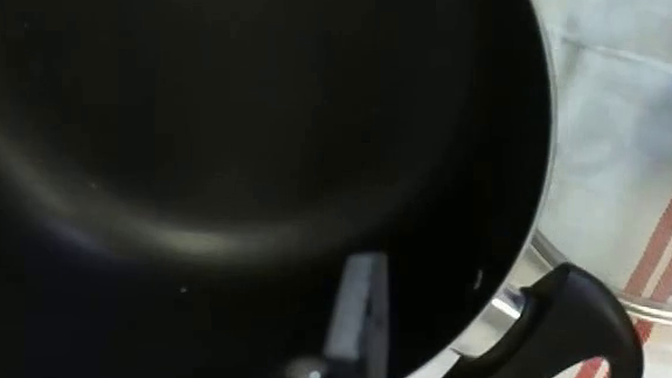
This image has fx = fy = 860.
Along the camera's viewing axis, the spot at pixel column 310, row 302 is 393 millimetres out.
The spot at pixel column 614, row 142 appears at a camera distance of 377 millimetres.
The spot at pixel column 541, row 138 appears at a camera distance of 272 millimetres.
